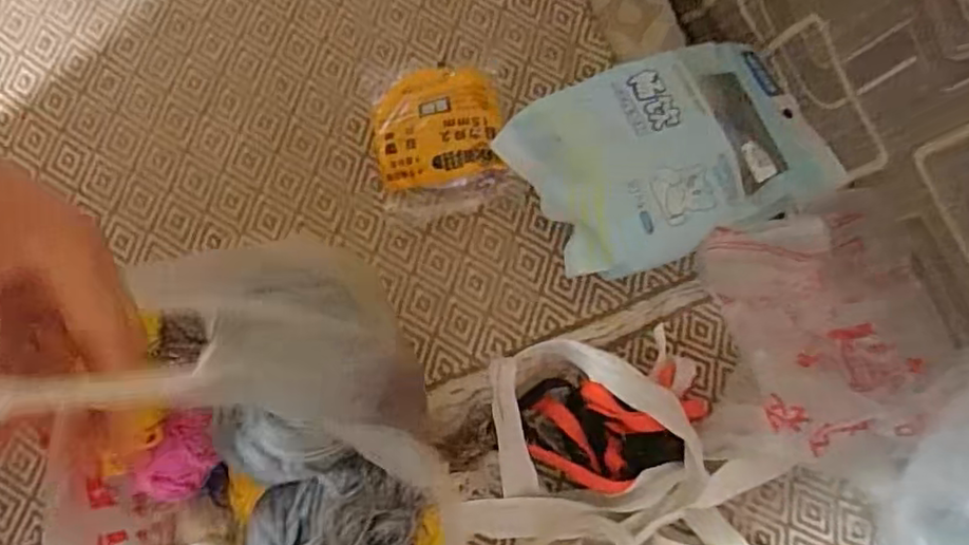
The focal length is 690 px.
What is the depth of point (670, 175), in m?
0.510
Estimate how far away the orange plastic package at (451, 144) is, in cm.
57.6
